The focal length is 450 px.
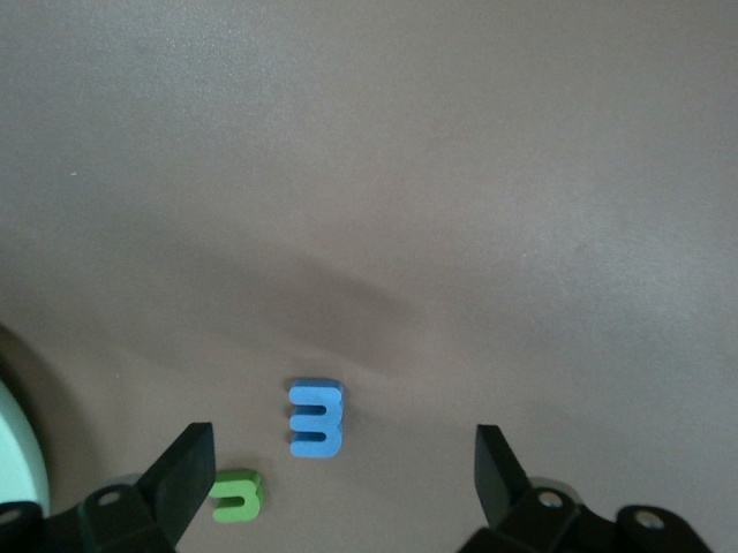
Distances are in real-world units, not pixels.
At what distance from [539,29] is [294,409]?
0.634 feet

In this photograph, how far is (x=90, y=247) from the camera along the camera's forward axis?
0.640 ft

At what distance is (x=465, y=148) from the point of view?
0.184 metres

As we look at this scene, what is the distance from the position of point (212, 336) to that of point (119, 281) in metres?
0.048

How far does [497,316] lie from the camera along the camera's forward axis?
7.90 inches

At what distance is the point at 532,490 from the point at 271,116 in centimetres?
16.1

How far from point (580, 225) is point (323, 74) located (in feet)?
0.408

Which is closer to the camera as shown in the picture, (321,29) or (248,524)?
(321,29)

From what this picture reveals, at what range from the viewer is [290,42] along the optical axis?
0.576 feet

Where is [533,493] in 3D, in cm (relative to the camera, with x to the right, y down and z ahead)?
(3.9, 5.2, 10.8)

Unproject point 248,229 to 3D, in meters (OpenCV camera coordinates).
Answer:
(-0.054, -0.022, 0.193)

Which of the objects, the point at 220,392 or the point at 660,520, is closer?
the point at 660,520

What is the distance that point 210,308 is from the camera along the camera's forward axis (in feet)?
0.659

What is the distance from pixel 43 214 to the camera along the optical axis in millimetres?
192

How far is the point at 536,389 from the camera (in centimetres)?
20.9

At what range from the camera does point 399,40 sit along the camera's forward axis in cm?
17.5

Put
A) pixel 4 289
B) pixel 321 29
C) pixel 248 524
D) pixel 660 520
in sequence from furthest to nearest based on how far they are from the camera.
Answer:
pixel 248 524 > pixel 4 289 > pixel 321 29 > pixel 660 520

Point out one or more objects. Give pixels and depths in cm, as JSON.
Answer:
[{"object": "green plate", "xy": [17, 448], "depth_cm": 18.3}]
